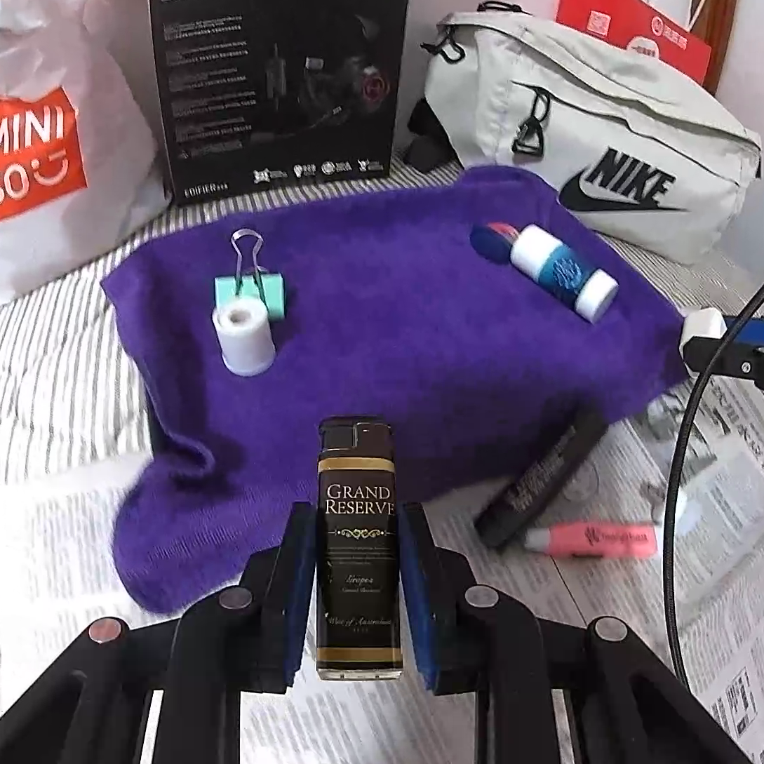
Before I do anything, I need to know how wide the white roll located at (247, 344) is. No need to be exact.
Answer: Approx. 3 cm.
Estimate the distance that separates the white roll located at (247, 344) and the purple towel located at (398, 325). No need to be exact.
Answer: Approx. 9 cm.
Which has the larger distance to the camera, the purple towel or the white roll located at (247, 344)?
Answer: The purple towel.
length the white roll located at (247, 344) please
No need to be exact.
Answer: Approx. 4 cm.
